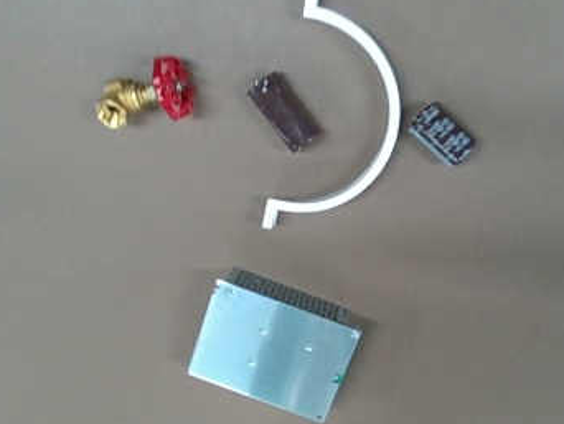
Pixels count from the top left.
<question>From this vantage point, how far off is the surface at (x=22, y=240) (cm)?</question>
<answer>Roughly 59.5 cm from the viewpoint.</answer>
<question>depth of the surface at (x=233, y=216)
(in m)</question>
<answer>I'd say 0.564 m.</answer>
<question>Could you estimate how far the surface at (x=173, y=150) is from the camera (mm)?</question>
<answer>Its depth is about 555 mm.</answer>
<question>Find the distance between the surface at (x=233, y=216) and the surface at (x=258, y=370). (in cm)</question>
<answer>I'd say 13.6 cm.</answer>
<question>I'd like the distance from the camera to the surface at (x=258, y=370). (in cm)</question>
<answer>The depth is 55.6 cm.</answer>
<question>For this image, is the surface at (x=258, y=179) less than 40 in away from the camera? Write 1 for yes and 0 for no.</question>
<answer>1</answer>
